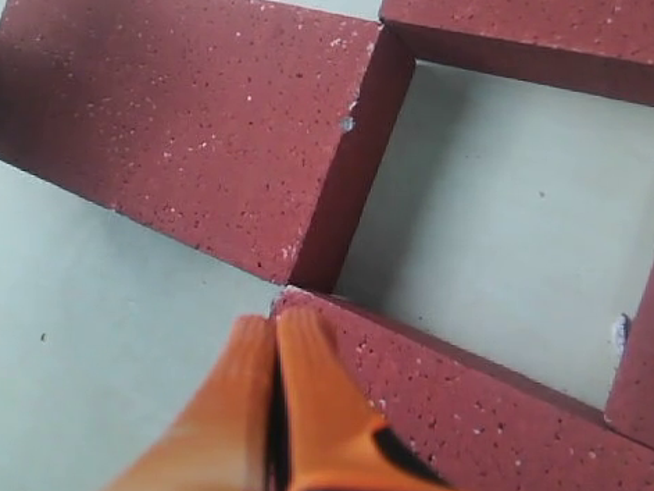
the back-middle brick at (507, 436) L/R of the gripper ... right
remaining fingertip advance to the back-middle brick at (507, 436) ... 0.086 meters
